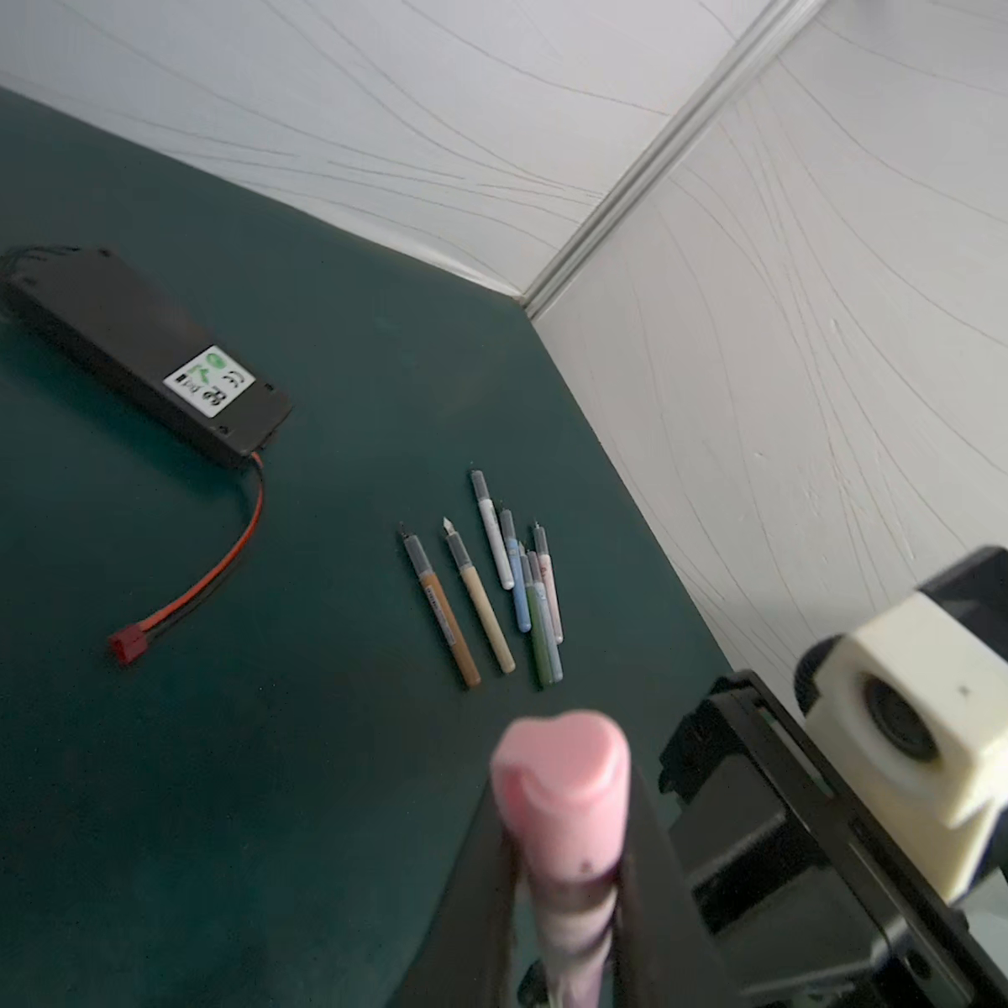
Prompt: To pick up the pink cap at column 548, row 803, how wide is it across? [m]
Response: 0.015 m

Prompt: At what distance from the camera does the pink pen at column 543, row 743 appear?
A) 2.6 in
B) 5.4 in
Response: A

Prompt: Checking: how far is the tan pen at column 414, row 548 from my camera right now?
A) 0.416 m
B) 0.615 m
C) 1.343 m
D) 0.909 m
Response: A

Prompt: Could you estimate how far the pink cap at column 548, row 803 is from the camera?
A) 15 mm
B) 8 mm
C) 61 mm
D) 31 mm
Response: C

